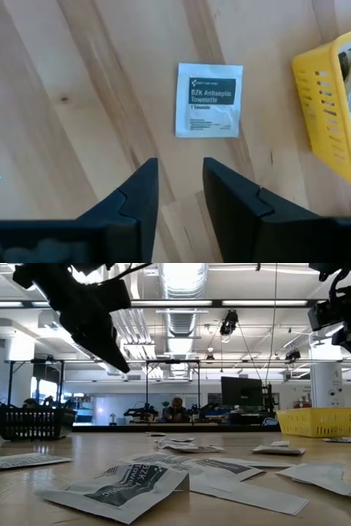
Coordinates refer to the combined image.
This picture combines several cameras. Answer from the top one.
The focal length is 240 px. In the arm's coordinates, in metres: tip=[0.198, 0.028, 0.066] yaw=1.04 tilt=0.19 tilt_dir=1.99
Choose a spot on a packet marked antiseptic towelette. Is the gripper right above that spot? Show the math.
Packet marked antiseptic towelette: pixel (207, 99)
Going straight down, the gripper lands at: (166, 133)
Offset right in the image ≈ 0.033 m
Offset up in the image ≈ 0.027 m
Image right, in the arm's axes = (cos(yaw), sin(yaw)) = (cos(1.04), sin(1.04)) = (0.506, 0.862)
Image up, in the arm's axes = (-sin(yaw), cos(yaw)) = (-0.862, 0.506)
Move = offset right × image right + offset up × image up = 0.033 × (0.506, 0.862) + 0.027 × (-0.862, 0.506) = (-0.007, 0.042) m
New position = tip + move = (0.198, 0.028) + (-0.007, 0.042) = (0.191, 0.070) m
Length of the move = √((-0.007)² + 0.042²) = 0.043 m
Lined up (within 0.02 m)? 0.043 ≥ 0.02, so no
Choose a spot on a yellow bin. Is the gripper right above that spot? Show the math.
Yellow bin: pixel (340, 110)
Going straight down, the gripper lands at: (166, 133)
Offset right in the image ≈ 0.106 m
Offset up in the image ≈ 0.023 m
Image right, in the arm's axes = (cos(yaw), sin(yaw)) = (cos(1.04), sin(1.04)) = (0.506, 0.862)
Image up, in the arm's axes = (-sin(yaw), cos(yaw)) = (-0.862, 0.506)
Move = offset right × image right + offset up × image up = 0.106 × (0.506, 0.862) + 0.023 × (-0.862, 0.506) = (0.034, 0.103) m
New position = tip + move = (0.198, 0.028) + (0.034, 0.103) = (0.232, 0.131) m
Length of the move = √(0.034² + 0.103²) = 0.108 m
Lined up (within 0.02 m)? 0.108 ≥ 0.02, so no
